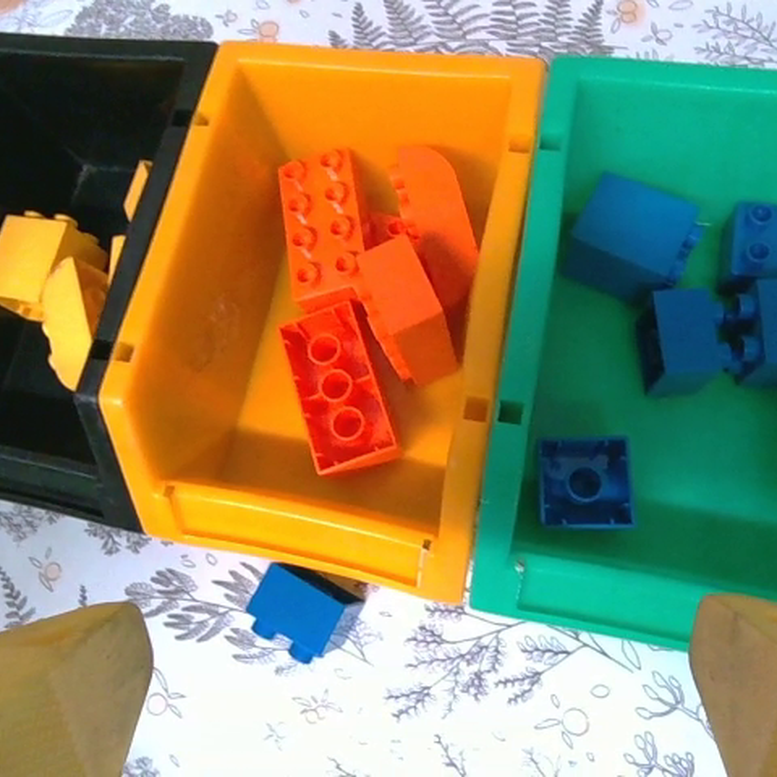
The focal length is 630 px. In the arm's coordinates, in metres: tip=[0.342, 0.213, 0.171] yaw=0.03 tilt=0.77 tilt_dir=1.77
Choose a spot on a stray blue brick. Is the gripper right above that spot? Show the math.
Stray blue brick: pixel (297, 607)
Where the gripper would land: (476, 612)
Error right in the picture ~ -0.062 m
Error up in the picture ~ 0.002 m
Picture right, in the arm's axes = (cos(yaw), sin(yaw)) = (cos(0.03), sin(0.03)) = (1.000, 0.030)
Picture up, in the arm's axes = (-sin(yaw), cos(yaw)) = (-0.030, 1.000)
Move = error right * picture right + error up * picture up = -0.062 * (1.000, 0.030) + 0.002 * (-0.030, 1.000) = (-0.062, 0.000) m
Goal = tip + move = (0.342, 0.213) + (-0.062, 0.000) = (0.280, 0.213) m
Distance to move = sqrt((-0.062)**2 + 0.000**2) = 0.062 m
Lined up (within 0.02 m)? 0.062 >= 0.02, so no
